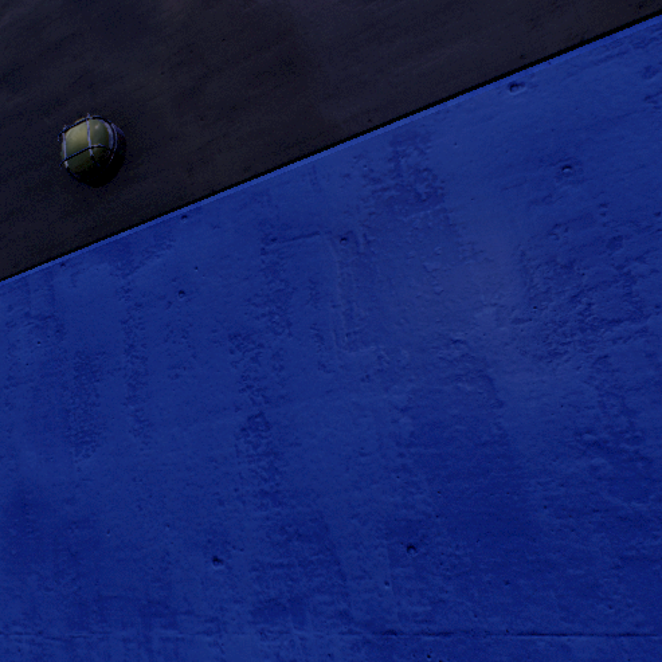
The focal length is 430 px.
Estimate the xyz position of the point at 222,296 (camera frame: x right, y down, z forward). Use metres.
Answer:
(-0.64, -0.20, 2.46)

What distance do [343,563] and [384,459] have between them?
534mm

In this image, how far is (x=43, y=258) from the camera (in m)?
2.95

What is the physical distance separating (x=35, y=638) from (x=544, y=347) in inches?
133

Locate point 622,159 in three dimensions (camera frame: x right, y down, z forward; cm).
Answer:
(124, -74, 196)

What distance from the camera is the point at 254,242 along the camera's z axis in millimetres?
2440

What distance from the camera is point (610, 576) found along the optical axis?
1.79 meters

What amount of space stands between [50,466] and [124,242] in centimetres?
156

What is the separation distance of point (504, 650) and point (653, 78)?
2489 millimetres

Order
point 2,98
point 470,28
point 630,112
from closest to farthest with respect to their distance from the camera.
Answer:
point 630,112 → point 470,28 → point 2,98

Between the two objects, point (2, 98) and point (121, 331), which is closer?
point (121, 331)

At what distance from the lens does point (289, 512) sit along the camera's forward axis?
2.19m

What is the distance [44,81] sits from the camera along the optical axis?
3.18 metres

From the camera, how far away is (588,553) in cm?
182

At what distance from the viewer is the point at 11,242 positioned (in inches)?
121

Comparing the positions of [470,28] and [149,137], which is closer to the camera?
[470,28]

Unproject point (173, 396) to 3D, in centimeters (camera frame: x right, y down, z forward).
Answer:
(-94, 39, 247)

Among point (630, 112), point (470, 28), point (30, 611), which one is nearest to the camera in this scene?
point (630, 112)

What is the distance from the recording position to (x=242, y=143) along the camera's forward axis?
2.55 m

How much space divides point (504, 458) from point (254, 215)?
1786 millimetres

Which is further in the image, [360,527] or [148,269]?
[148,269]

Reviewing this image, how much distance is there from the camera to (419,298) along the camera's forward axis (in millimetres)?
2130

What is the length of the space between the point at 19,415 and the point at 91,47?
2.77m
